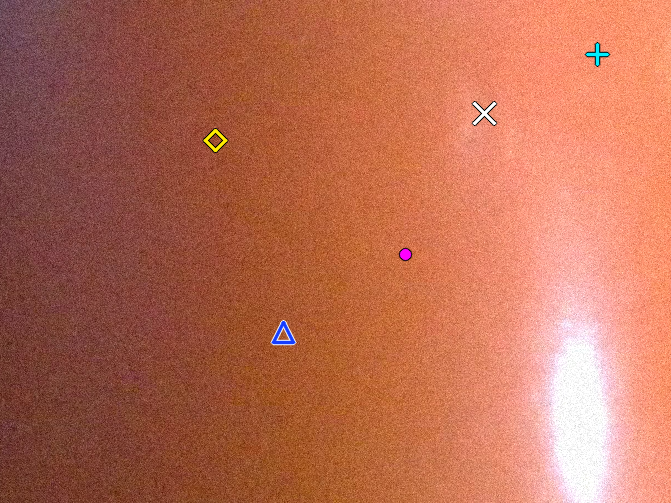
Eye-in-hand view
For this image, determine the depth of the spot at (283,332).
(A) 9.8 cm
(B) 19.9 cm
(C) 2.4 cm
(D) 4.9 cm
(D) 4.9 cm
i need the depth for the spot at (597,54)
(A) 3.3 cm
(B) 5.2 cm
(B) 5.2 cm
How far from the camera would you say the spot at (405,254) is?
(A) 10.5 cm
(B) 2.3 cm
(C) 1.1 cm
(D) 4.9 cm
(D) 4.9 cm
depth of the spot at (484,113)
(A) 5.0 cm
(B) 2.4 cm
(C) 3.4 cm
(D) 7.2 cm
(A) 5.0 cm
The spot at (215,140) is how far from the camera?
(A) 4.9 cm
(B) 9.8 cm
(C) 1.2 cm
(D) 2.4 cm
(A) 4.9 cm
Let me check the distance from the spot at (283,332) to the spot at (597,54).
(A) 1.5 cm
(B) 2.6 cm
(B) 2.6 cm
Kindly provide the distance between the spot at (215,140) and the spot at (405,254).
1.3 cm
